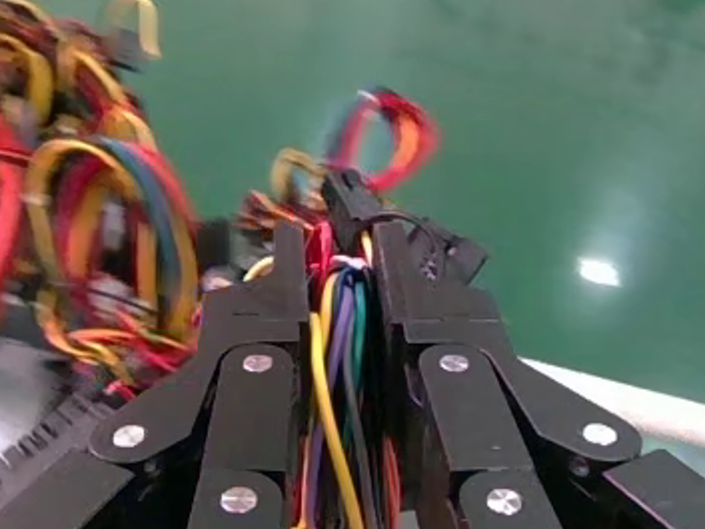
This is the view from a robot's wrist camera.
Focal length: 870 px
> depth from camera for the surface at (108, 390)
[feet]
1.1 feet
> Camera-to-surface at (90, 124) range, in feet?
1.3 feet
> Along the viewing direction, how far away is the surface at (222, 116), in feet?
7.7 feet
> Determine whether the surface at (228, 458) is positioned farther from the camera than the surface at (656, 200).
no
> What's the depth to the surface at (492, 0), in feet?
11.2 feet
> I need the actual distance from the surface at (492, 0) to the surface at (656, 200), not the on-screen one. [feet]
4.0 feet
